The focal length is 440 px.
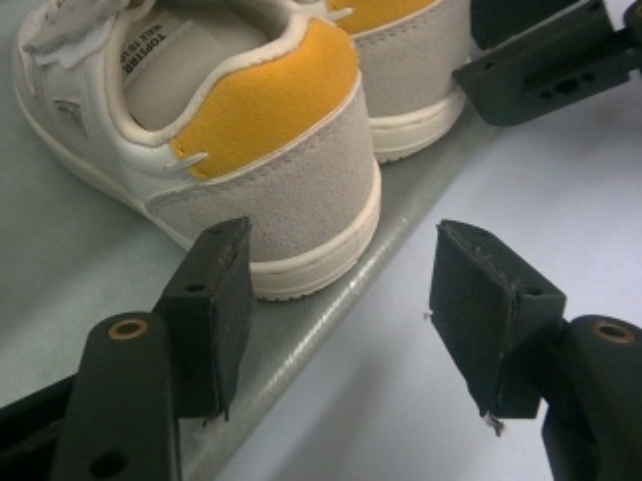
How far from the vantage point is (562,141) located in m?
0.17

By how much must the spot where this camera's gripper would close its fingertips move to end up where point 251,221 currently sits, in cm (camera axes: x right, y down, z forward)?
(-2.3, -1.3, 0.2)

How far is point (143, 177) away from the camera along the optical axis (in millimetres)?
116

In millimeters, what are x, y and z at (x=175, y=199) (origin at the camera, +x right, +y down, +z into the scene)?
(-40, -11, 117)

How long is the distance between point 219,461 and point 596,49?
149 mm

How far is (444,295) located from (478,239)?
14 mm

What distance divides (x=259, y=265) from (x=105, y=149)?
55mm

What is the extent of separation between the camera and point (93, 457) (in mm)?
47

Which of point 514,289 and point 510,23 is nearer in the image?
point 514,289

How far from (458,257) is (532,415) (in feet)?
0.10

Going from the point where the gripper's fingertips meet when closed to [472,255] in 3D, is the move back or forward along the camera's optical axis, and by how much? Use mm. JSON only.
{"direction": "back", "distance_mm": 29}

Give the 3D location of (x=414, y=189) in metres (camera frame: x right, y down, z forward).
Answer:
(0.033, -0.018, 0.154)

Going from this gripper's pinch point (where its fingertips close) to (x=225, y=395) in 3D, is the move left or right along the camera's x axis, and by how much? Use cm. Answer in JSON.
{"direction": "left", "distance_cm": 2.2}

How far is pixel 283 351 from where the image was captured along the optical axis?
12.9 cm

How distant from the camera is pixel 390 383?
12.7 centimetres

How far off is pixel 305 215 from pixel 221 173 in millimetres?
25

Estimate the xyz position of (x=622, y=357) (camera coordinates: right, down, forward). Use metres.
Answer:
(0.043, 0.017, 0.064)

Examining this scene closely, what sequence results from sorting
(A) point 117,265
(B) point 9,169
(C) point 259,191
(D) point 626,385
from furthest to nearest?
(B) point 9,169 → (A) point 117,265 → (C) point 259,191 → (D) point 626,385

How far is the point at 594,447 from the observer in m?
0.06

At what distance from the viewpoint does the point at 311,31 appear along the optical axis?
0.10 metres

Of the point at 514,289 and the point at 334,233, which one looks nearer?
the point at 514,289

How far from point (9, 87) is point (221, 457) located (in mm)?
189

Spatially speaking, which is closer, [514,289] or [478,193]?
[514,289]

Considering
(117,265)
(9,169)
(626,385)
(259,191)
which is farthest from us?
(9,169)

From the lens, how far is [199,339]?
0.236ft

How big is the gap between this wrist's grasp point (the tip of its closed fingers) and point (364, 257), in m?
0.03

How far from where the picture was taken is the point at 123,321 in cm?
6.9
